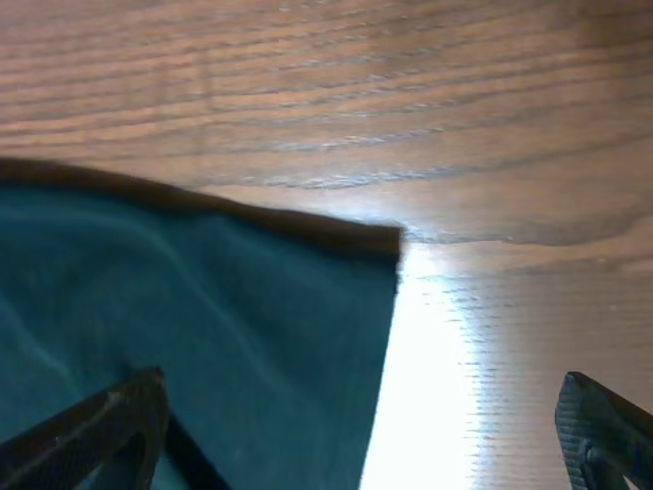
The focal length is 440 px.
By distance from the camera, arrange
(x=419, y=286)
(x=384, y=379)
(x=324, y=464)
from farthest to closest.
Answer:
(x=324, y=464), (x=384, y=379), (x=419, y=286)

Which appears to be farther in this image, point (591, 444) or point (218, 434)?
point (218, 434)

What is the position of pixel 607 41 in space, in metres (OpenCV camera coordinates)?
(0.101, -0.073, 0.149)

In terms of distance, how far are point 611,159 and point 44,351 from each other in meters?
0.308

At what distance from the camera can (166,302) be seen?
234mm

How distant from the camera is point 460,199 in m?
0.182

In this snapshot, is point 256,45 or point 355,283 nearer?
point 256,45

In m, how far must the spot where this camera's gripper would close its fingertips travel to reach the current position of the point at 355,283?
0.112

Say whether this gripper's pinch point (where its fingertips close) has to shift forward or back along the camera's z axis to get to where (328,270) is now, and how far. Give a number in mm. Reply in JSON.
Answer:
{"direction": "forward", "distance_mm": 111}

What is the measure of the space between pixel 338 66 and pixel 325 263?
0.279 ft

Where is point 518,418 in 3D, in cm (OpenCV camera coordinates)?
(9.6, 8.7, 21.2)

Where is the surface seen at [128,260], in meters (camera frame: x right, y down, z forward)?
(-0.099, 0.008, 0.231)

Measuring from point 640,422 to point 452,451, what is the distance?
0.592ft

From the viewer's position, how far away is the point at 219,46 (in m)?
0.183

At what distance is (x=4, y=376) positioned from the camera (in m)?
0.284

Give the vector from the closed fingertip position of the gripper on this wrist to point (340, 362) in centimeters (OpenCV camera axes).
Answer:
(0.0, 2.5, 12.8)

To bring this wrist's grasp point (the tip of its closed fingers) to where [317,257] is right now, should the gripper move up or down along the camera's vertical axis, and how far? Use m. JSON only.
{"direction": "up", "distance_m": 0.028}

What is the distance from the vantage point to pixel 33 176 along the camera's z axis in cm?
22.8

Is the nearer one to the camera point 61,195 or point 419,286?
point 419,286

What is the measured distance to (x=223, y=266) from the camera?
21.7 centimetres

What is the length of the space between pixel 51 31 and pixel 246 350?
0.556 feet

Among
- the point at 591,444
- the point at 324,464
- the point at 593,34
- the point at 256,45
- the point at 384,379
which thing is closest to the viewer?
the point at 591,444

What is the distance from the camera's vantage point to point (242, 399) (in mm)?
246

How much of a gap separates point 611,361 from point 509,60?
0.460 ft

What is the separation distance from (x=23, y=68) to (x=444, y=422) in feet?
0.855

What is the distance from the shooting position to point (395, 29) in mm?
165

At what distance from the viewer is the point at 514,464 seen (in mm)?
223
